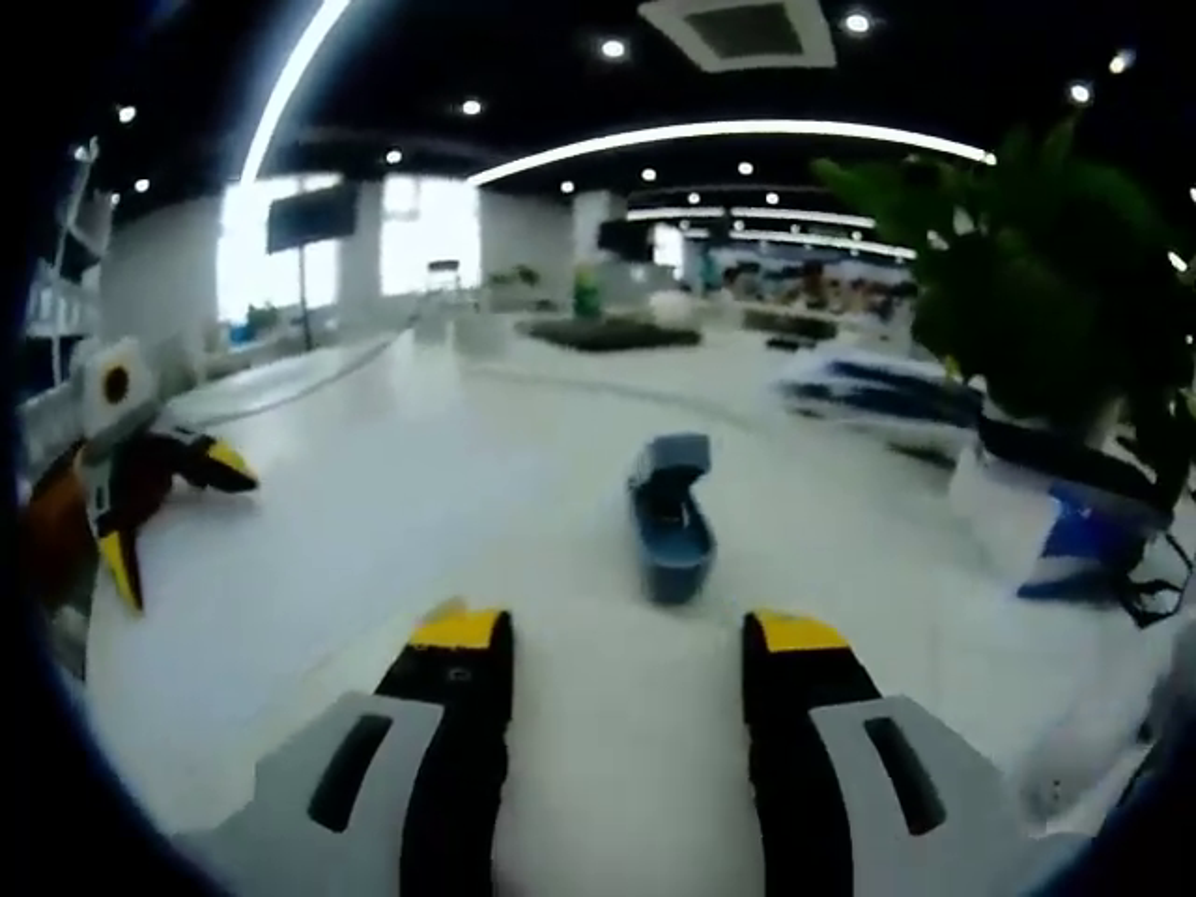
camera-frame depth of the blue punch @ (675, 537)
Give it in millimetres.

139 mm.

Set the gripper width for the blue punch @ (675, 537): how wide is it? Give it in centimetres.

2.6 cm.

